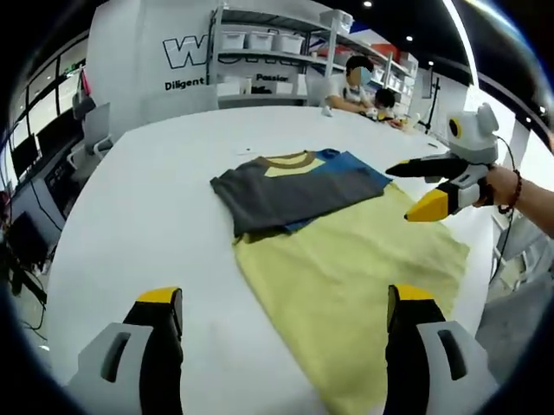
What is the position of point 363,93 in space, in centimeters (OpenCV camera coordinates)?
(74.3, -102.3, 129.8)

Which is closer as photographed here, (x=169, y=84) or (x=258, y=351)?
(x=258, y=351)

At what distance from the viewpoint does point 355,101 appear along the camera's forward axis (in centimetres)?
128.4

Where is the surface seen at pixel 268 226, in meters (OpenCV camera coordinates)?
(-0.015, 0.023, 0.225)

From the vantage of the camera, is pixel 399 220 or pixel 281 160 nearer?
pixel 399 220

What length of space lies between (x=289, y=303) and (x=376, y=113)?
131.4 cm

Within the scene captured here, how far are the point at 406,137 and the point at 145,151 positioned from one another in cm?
128.7

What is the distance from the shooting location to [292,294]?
171 millimetres

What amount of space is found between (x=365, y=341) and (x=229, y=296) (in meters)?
0.146

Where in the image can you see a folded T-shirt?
(294, 190)

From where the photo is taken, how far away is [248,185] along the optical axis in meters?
0.302

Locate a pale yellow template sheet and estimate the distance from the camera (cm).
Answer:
[346,268], 19.9 cm

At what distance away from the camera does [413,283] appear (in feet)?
0.591

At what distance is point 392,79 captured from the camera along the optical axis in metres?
2.543

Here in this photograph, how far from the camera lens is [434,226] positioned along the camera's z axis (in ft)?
0.879

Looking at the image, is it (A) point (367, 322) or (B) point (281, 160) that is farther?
(B) point (281, 160)

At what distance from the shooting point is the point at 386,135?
2.499 ft

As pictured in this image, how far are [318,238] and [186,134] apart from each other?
1.787ft

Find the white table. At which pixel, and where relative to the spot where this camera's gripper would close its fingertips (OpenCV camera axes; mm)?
(147, 216), offset (-208, -36, 110)

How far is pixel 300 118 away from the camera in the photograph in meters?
0.757
